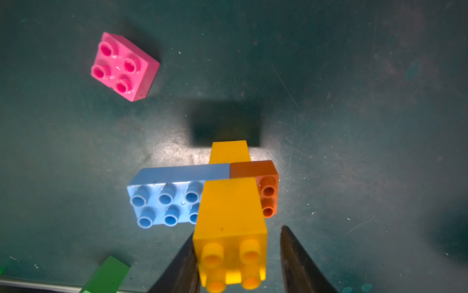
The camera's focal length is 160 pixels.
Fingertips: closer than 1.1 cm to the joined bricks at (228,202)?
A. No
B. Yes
A.
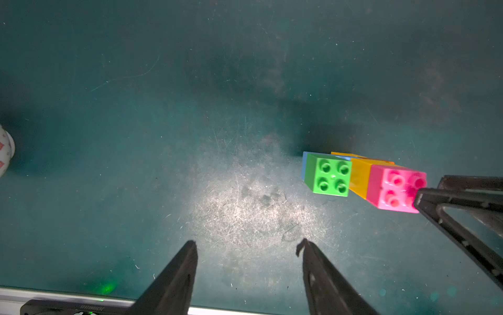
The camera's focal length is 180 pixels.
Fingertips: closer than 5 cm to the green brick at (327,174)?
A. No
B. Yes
A.
